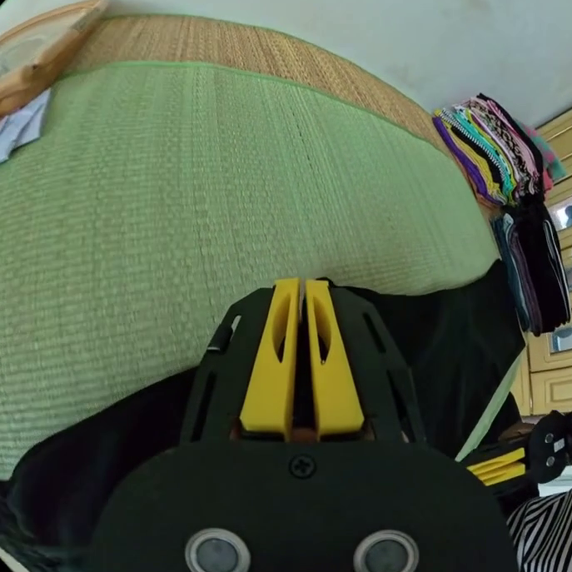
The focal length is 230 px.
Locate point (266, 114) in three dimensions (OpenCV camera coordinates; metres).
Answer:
(-0.033, -0.246, 0.287)

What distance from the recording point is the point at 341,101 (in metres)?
0.39

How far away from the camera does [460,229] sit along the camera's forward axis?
1.550ft

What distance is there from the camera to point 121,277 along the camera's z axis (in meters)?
0.17

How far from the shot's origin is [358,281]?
10.82 inches

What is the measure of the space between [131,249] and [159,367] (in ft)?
0.33

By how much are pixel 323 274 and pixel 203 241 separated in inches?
5.09

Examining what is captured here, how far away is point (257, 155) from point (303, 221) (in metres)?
0.10

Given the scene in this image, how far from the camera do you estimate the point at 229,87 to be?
273 mm

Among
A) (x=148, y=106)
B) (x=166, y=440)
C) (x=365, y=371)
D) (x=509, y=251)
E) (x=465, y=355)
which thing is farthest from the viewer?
(x=509, y=251)

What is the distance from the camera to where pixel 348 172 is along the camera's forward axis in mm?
325

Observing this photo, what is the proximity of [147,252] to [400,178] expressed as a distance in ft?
1.43

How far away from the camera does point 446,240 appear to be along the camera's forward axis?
1.367 ft

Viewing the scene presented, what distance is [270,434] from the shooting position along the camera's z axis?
2.37 inches

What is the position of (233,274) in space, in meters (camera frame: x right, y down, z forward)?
(-0.048, -0.011, 0.212)

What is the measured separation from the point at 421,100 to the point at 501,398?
104.3 cm

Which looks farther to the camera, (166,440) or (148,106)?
(148,106)

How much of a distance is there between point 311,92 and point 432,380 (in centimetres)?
53.1

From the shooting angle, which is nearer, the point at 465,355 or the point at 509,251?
the point at 465,355

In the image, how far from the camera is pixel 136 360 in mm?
158

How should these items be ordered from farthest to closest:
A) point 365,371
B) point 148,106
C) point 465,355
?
point 465,355 → point 148,106 → point 365,371

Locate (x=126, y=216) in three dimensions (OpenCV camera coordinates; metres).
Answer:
(-0.145, -0.063, 0.181)

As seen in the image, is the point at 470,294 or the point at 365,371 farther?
the point at 470,294
